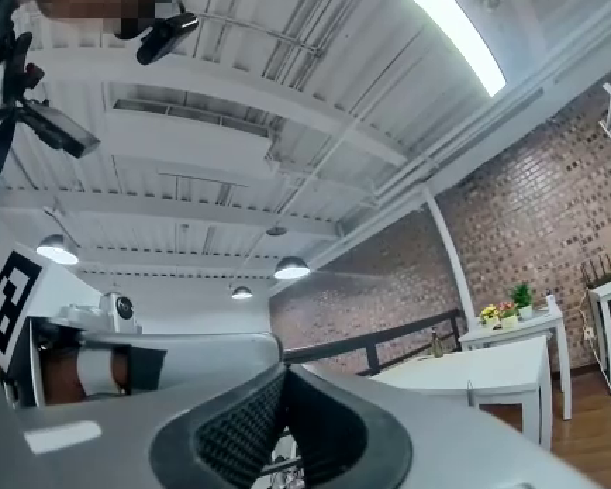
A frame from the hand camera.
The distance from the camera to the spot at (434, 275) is two hundred fifty-one centimetres.
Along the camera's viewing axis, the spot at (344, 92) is one hundred eighty-one centimetres out.
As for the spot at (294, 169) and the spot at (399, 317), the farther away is the spot at (399, 317).
